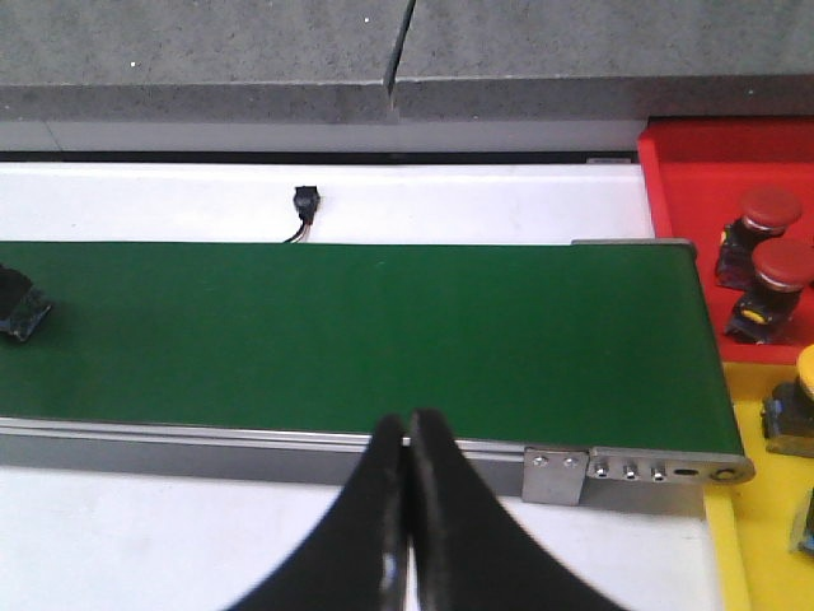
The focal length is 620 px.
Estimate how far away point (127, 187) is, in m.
0.628
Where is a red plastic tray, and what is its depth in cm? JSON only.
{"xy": [700, 164], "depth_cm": 55.6}
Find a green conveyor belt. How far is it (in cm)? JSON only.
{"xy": [541, 344], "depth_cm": 37.3}
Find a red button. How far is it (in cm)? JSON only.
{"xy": [770, 206], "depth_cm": 41.4}
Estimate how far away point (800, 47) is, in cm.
50.1
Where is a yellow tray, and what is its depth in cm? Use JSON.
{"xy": [765, 578], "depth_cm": 34.0}
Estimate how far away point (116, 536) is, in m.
0.399
